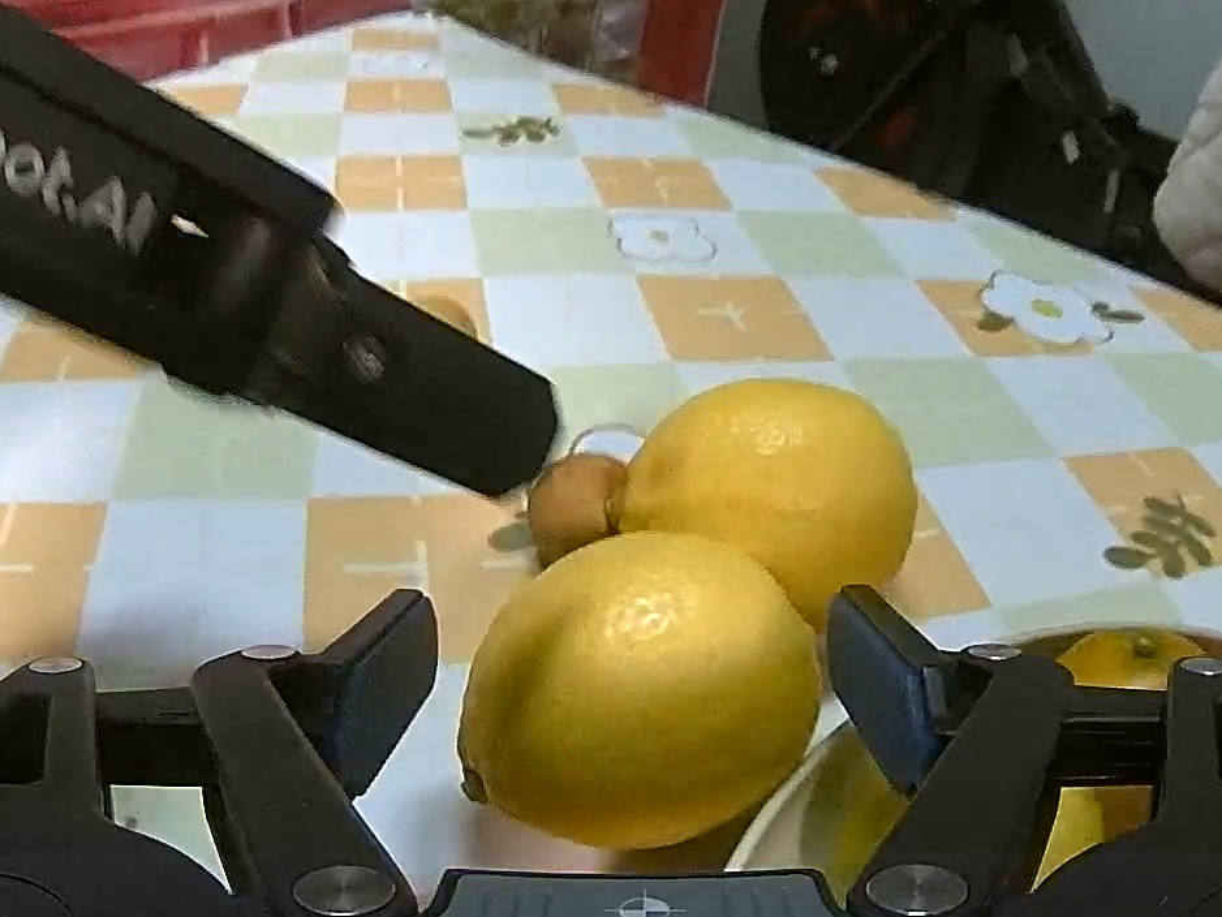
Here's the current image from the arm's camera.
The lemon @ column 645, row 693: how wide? Around 2.3 inches
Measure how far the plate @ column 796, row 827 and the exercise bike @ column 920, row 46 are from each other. Around 44.8 inches
